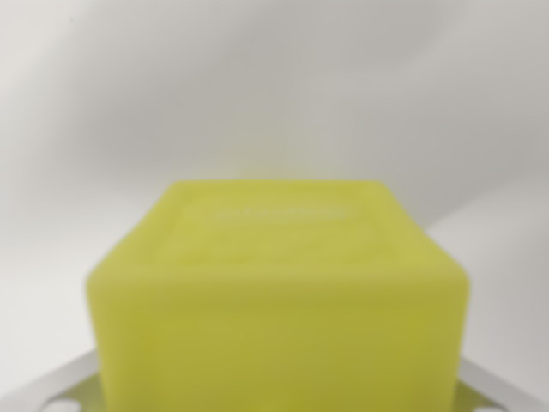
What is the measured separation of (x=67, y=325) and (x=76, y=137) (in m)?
0.069

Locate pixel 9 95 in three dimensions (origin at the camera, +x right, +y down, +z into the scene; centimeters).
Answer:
(-8.2, -3.4, 13.3)

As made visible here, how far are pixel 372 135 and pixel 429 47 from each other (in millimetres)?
29

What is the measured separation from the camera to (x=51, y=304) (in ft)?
0.508

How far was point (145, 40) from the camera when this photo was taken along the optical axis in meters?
0.128

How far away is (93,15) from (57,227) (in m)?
0.068

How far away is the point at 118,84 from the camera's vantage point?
0.132m

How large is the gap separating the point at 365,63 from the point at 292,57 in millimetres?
22

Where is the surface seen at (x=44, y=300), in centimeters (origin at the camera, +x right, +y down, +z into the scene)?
(-8.4, 3.3, 15.5)

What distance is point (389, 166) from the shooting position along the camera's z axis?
13.9 cm

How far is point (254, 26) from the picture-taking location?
12.6cm

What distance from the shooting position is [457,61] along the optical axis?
0.129 m

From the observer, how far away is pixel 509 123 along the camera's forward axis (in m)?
0.135

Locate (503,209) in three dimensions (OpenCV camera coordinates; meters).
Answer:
(0.073, 0.001, 0.143)

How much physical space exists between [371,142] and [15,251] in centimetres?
12.4

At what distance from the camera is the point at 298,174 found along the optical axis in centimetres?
14.0

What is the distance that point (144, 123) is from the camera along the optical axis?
5.32 inches

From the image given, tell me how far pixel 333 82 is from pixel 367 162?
0.089 feet
